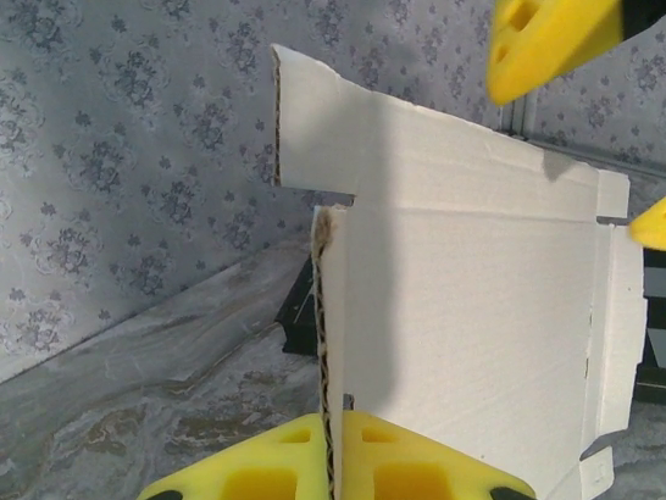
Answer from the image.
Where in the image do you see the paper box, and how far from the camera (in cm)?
column 478, row 285, 15.8 cm

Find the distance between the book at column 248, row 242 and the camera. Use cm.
There isn't a book in this view.

